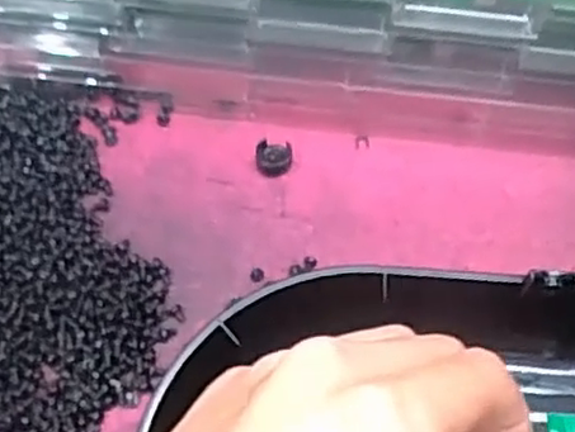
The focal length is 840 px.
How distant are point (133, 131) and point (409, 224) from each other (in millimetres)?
117

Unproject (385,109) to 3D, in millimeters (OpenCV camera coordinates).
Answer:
(41, -45, 355)

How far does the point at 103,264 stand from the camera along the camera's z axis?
309 millimetres

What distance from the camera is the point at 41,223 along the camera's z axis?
0.311 metres

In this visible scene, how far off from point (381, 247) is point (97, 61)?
0.444ft

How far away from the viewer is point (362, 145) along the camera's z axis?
34.7 cm

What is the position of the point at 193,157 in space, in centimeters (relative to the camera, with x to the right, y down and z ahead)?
(-3.8, -2.3, 33.9)

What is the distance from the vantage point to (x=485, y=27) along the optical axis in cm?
30.5

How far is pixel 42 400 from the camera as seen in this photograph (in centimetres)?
28.3

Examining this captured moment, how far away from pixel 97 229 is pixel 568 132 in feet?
0.643

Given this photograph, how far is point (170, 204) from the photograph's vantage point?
32.8 centimetres

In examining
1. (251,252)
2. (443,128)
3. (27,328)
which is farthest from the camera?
(443,128)

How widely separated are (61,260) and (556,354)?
18.3 centimetres

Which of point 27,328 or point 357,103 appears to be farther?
point 357,103

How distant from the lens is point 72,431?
0.281 meters

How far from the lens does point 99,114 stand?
0.344 meters

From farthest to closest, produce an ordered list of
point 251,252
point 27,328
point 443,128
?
point 443,128 > point 251,252 > point 27,328

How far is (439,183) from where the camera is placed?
0.342 metres

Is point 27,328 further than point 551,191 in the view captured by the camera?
No

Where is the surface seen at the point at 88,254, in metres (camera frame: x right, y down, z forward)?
(-0.074, 0.014, 0.312)

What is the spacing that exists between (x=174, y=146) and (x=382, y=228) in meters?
0.090

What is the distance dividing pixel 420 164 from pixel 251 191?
0.232 ft

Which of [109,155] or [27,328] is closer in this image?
[27,328]
